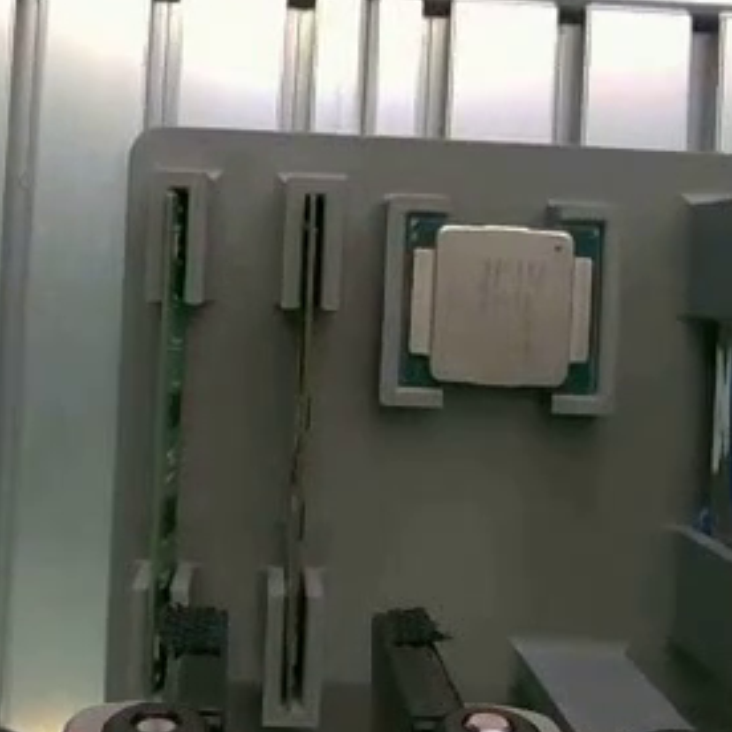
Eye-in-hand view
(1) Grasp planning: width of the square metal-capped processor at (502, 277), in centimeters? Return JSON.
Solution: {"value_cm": 3.8}
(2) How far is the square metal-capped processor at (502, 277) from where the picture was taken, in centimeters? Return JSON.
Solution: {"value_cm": 28.4}
